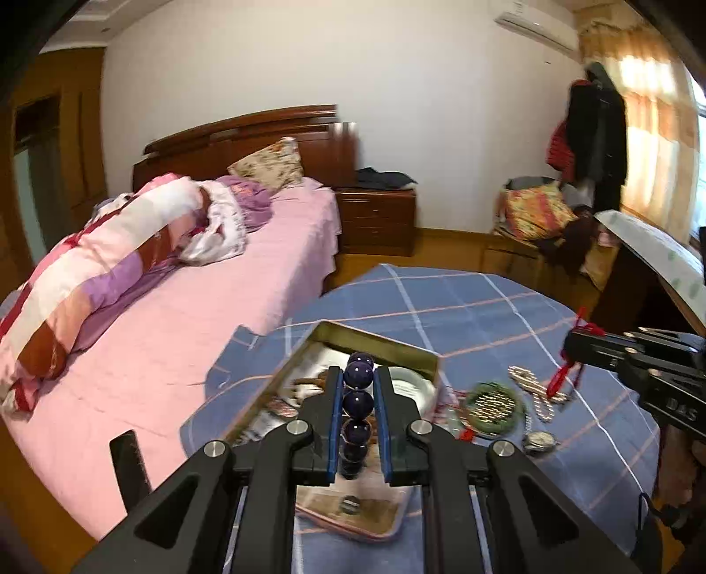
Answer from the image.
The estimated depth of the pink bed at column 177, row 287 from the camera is 73.5 cm.
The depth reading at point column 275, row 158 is 152.9 cm.
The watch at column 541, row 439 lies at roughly 21.4 cm from the camera.
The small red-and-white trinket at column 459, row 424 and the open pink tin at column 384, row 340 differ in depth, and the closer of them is the small red-and-white trinket.
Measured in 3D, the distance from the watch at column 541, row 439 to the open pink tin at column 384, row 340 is 21.5 cm.
